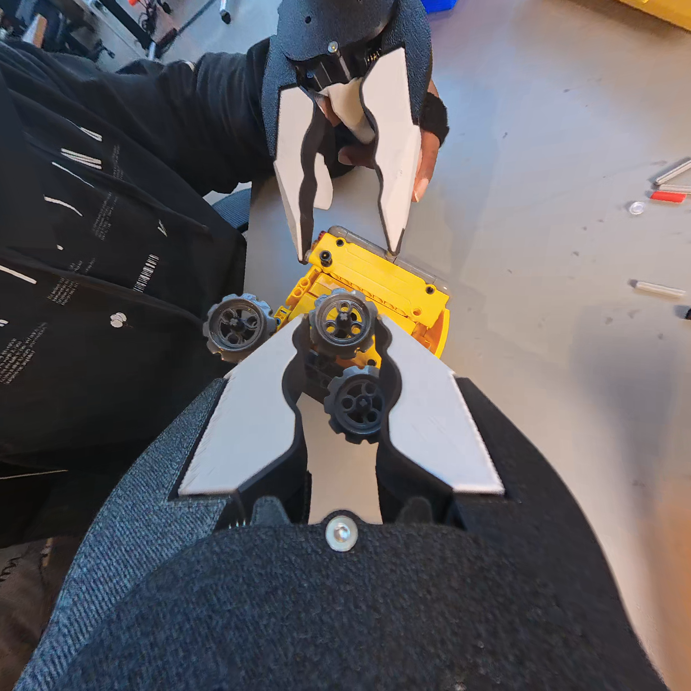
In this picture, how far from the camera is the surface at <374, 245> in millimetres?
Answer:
189 mm
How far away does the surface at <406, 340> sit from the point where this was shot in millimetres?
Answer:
113 mm
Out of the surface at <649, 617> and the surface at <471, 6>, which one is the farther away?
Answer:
The surface at <471, 6>
